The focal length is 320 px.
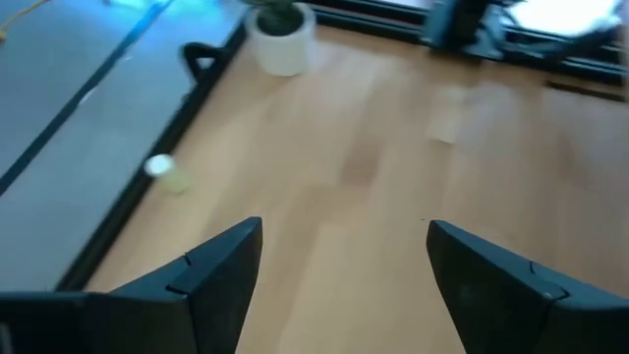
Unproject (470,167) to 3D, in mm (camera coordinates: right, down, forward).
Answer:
(213, -17, 441)

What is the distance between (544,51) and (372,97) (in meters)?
0.286

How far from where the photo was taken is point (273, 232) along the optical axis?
40.5 cm

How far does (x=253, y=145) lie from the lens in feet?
1.539

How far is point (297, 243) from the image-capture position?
0.397m

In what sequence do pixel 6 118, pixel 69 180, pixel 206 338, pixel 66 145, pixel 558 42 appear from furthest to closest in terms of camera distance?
pixel 6 118
pixel 66 145
pixel 69 180
pixel 558 42
pixel 206 338

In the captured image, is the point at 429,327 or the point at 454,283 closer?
the point at 454,283

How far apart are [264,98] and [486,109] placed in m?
0.349

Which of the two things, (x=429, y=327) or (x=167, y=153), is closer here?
(x=429, y=327)

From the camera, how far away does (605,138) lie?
1.508 ft

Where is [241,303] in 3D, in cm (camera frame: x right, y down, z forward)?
(-2.1, 3.4, 8.7)

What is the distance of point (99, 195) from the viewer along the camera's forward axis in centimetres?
135.1

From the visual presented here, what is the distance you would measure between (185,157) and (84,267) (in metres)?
0.183

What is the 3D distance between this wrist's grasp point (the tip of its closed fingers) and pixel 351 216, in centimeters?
30.6

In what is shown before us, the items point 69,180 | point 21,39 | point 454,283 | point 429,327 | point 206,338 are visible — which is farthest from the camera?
point 21,39

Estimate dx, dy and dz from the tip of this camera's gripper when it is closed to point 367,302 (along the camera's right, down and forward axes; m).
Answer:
(0.047, 0.121, 0.253)

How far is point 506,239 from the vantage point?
0.392 metres

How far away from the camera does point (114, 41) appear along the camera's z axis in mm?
1879

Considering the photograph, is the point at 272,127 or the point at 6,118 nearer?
the point at 272,127

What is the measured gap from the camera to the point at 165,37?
1.867m

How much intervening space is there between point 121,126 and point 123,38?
702 millimetres

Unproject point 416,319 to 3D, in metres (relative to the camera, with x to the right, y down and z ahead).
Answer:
(0.110, 0.155, 0.353)

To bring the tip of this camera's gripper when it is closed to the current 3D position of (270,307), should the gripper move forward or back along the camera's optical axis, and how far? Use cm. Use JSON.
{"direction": "forward", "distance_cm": 25.3}

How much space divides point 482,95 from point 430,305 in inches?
13.33

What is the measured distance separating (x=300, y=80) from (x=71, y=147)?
4.880 feet

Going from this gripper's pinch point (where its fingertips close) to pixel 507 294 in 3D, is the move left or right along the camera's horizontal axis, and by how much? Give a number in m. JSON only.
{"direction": "right", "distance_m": 0.031}

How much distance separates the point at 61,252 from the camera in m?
1.230
